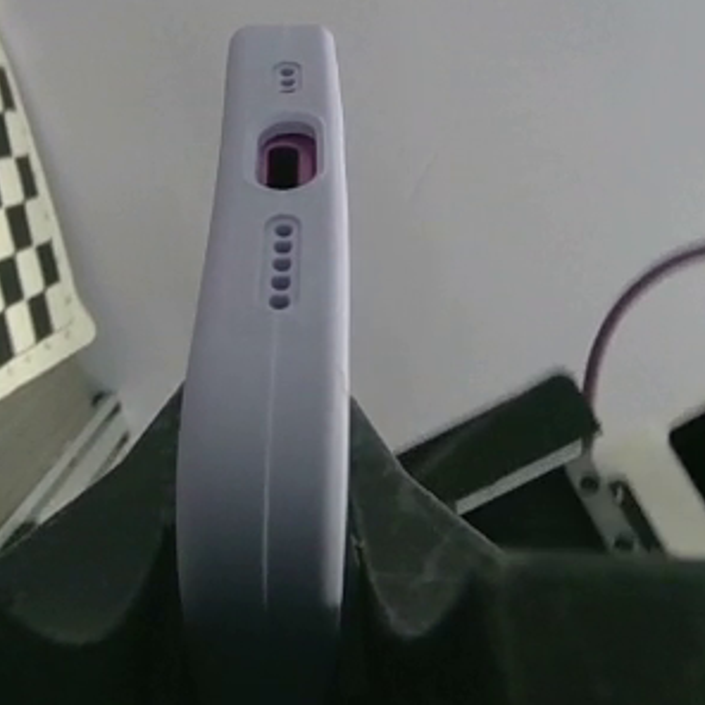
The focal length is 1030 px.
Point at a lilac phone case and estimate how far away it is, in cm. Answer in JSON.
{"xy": [272, 403], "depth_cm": 8.5}
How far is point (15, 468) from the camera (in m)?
0.757
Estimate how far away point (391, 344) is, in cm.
89.6
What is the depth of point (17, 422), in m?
0.774
